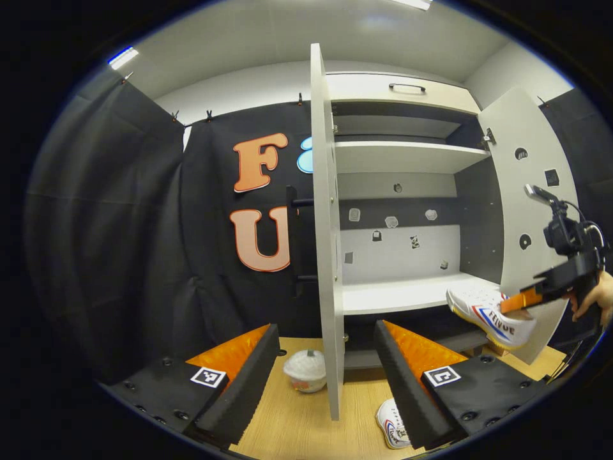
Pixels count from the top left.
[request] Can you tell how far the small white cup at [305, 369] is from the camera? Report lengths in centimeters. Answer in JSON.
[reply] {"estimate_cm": 46}
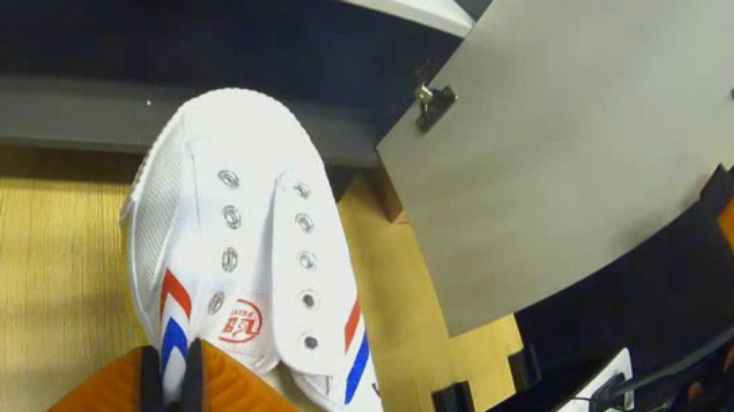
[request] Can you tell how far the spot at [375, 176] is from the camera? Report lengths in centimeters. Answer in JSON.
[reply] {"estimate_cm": 58}
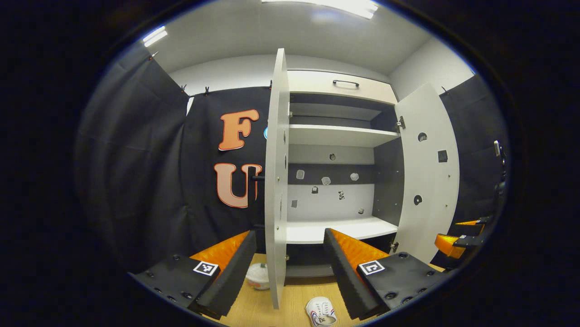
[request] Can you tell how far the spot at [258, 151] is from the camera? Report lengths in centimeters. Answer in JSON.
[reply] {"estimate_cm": 89}
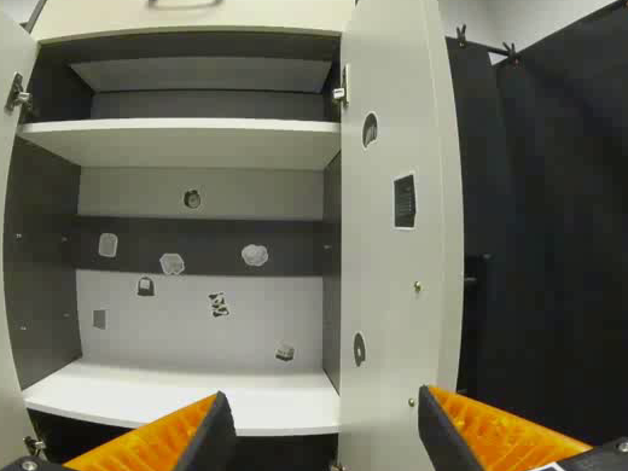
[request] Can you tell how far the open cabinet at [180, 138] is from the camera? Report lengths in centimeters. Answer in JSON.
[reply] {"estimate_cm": 55}
